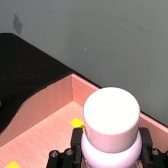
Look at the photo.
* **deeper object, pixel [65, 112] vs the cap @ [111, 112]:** Pixel [65, 112]
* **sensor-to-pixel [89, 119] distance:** 5.0 in
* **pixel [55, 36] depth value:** 24.1 in
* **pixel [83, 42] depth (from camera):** 21.0 in
